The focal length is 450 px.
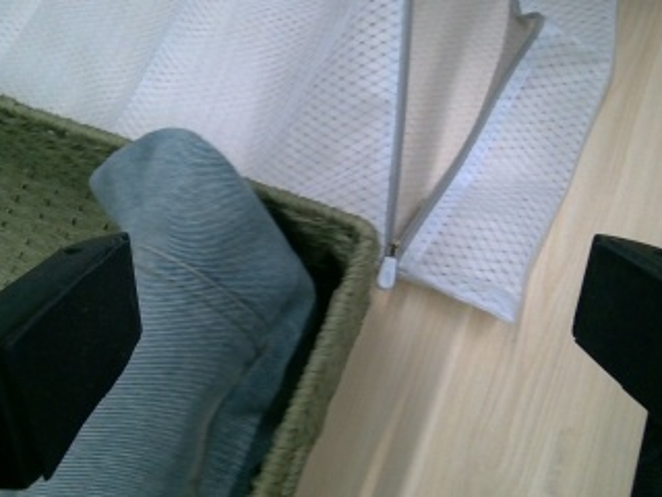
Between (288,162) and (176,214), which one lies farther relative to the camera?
(288,162)

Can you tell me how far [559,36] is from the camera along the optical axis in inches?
12.83

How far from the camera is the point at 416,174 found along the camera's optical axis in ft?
0.997

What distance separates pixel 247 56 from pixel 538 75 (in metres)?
0.214

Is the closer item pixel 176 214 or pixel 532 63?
pixel 176 214

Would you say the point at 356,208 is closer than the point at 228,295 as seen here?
No

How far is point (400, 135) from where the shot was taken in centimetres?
26.7

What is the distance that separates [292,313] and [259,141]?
15.7 centimetres

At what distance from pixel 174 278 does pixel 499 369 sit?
19.2 centimetres

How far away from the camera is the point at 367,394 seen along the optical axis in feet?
0.873

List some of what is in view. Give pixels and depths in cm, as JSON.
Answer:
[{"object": "cloth", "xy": [197, 270], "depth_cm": 17.8}]

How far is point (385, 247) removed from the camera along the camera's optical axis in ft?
0.916

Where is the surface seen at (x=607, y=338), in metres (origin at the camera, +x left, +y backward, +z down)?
(-0.051, -0.083, 0.017)

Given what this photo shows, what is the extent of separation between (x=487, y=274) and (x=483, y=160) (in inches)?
3.11

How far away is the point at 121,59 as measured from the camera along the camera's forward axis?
35.2cm

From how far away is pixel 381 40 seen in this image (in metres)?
0.257

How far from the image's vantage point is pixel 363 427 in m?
0.261

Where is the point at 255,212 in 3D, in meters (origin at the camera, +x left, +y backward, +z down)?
(0.032, -0.188, -0.015)
